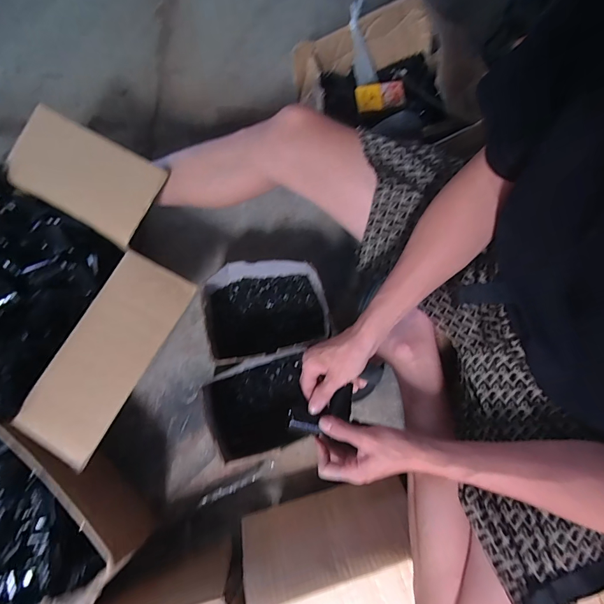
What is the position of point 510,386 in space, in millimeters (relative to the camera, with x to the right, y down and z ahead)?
(251, 102, 451)

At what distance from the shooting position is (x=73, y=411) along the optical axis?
1.769ft

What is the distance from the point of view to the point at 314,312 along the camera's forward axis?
2.246ft

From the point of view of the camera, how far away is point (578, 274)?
1.108ft

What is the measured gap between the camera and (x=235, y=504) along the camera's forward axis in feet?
2.119

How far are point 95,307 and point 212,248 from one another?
0.270 meters

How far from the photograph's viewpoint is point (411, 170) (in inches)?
19.86

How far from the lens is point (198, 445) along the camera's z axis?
666 mm

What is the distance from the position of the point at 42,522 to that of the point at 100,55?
0.990 meters

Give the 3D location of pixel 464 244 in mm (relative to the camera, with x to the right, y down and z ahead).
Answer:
(191, -68, 440)

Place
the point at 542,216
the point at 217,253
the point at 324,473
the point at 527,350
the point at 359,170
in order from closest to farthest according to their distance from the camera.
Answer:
the point at 542,216 < the point at 527,350 < the point at 324,473 < the point at 359,170 < the point at 217,253

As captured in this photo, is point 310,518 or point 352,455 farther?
point 310,518

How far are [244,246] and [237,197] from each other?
4.51 inches

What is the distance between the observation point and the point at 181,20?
2.820 feet

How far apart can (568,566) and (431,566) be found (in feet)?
0.460

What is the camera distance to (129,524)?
23.92 inches

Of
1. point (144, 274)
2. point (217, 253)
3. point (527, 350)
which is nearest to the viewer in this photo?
point (527, 350)

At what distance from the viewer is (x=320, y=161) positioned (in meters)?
0.546

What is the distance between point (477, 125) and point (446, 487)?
1.928 ft

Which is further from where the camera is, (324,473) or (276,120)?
(276,120)

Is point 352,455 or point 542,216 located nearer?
point 542,216

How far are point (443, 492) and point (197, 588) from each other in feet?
1.214

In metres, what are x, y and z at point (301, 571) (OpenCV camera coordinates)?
(-0.001, 0.370, 0.514)
